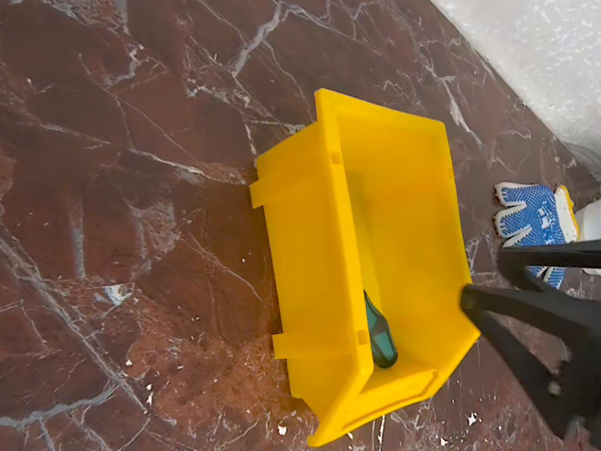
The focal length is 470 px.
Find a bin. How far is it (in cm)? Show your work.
Pixel: (327, 178)
Opposite edges: (339, 93), (387, 412)
Apparent size = sqrt((387 - 339)^2 + (412 - 93)^2) = 323 px
Real size: about 18.5 cm
Distance from the camera = focal length * real size / apparent size = 470 * 18.5 / 323 = 26.9 cm
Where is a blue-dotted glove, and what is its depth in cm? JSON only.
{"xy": [535, 220], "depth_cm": 59.2}
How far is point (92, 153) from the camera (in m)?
0.238
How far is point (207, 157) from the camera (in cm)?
28.4
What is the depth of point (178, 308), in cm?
25.8
